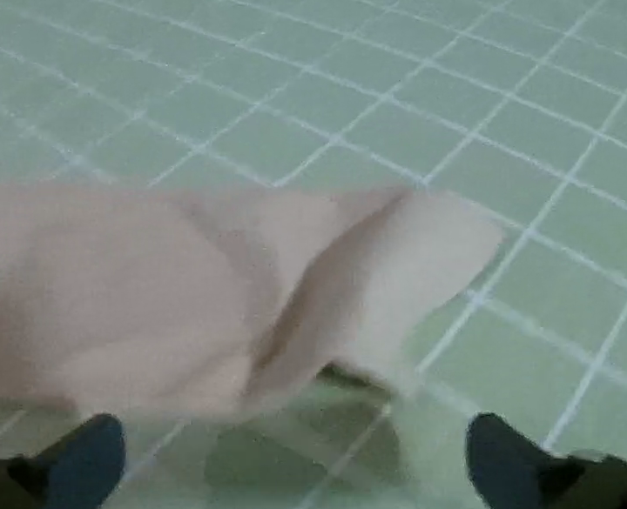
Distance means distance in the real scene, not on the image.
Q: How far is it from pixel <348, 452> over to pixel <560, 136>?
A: about 17.2 centimeters
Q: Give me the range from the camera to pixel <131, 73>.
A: about 33.0 centimeters
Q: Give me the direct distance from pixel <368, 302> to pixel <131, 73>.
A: about 21.7 centimeters
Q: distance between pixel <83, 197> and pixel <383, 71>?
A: about 15.5 centimeters
